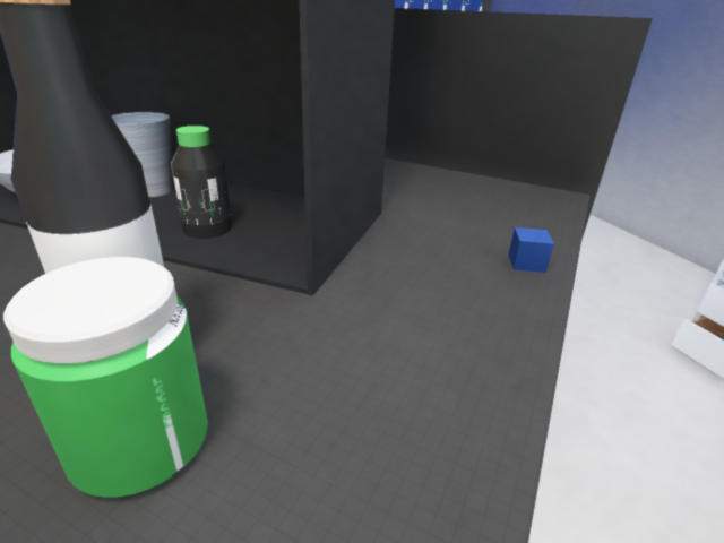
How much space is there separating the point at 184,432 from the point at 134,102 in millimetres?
526

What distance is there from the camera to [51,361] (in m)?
0.180

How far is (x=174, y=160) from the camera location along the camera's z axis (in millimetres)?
435

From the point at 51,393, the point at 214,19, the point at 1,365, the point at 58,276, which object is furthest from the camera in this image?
the point at 214,19

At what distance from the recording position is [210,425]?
0.874 ft

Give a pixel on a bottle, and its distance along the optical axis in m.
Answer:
(200, 184), 0.438 m

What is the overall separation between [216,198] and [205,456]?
276 mm

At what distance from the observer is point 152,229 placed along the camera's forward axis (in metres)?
0.257

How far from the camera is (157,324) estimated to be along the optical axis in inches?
7.78

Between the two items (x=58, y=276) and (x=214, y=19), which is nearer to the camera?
(x=58, y=276)

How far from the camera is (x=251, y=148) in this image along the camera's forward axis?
57.1 centimetres

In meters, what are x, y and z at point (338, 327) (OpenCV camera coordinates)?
(-0.018, 0.044, 0.353)

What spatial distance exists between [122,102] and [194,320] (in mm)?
413

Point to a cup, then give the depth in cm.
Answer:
(149, 147), 52.6 cm

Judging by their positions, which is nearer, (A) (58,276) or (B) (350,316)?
(A) (58,276)

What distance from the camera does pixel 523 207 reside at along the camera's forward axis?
0.588 metres

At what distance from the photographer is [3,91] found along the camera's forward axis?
0.584m

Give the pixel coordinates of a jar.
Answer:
(110, 372)

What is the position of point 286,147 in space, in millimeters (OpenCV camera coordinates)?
(-93, -153, 554)

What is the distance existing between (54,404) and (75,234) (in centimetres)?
8.3
